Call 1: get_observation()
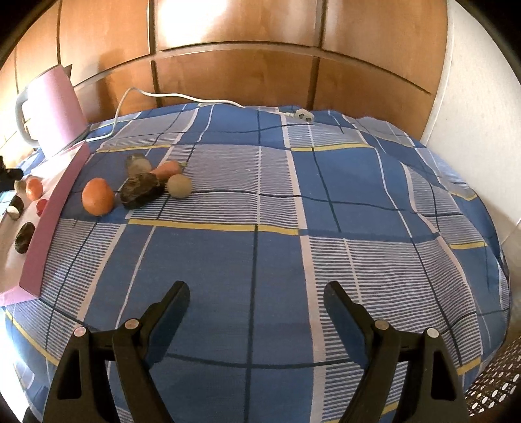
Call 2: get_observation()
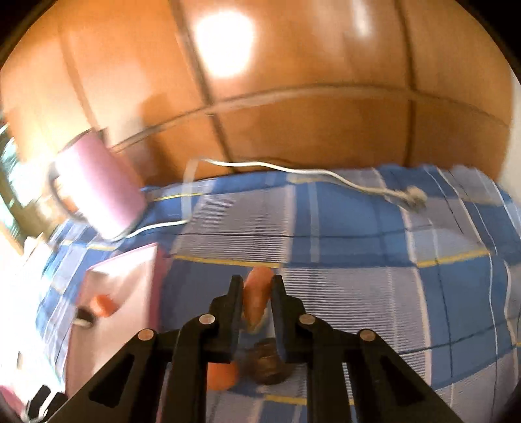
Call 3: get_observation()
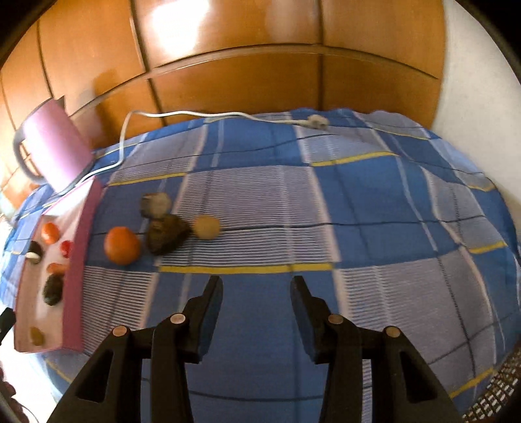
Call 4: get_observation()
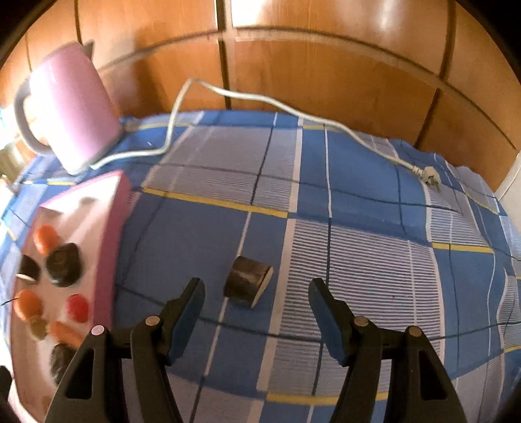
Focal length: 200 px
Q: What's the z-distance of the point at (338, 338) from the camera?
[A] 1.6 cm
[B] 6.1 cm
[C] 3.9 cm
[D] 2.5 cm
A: B
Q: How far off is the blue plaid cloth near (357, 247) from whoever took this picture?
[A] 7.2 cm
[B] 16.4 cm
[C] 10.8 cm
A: B
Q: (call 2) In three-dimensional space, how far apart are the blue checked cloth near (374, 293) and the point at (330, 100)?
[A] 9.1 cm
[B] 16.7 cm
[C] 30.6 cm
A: C
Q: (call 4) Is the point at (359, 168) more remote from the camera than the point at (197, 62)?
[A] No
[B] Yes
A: A
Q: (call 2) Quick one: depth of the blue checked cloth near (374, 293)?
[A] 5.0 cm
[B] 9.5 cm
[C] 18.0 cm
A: C
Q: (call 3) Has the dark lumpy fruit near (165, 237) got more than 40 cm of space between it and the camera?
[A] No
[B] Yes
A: A
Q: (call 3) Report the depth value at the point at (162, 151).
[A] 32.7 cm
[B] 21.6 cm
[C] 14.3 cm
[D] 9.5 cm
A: A
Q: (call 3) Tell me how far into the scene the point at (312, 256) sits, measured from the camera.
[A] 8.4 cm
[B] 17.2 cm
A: B
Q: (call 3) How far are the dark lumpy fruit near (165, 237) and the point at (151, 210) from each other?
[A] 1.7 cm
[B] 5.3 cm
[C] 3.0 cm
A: B
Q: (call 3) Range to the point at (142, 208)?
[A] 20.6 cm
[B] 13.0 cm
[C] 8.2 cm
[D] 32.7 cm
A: A
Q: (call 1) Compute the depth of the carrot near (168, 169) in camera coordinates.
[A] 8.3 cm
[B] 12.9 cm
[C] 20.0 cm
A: C
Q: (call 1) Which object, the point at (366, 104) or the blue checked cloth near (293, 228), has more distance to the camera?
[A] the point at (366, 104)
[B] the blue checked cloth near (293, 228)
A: A
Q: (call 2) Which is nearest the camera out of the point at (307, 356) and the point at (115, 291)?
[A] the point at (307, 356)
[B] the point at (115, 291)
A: A
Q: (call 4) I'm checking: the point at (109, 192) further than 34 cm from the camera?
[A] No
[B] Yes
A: A
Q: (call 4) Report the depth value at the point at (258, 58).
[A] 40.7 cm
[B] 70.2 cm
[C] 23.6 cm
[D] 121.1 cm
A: C
